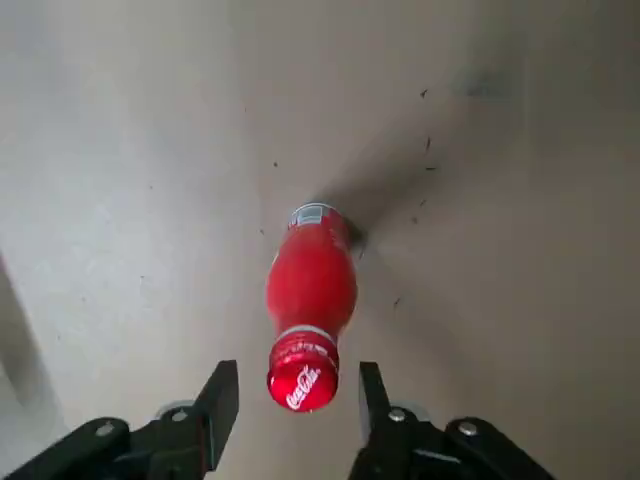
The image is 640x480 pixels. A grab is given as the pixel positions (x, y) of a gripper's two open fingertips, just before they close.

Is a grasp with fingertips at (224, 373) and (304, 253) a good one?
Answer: No

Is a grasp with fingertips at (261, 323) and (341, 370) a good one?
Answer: Yes

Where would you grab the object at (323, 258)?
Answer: [[250, 321], [364, 334]]

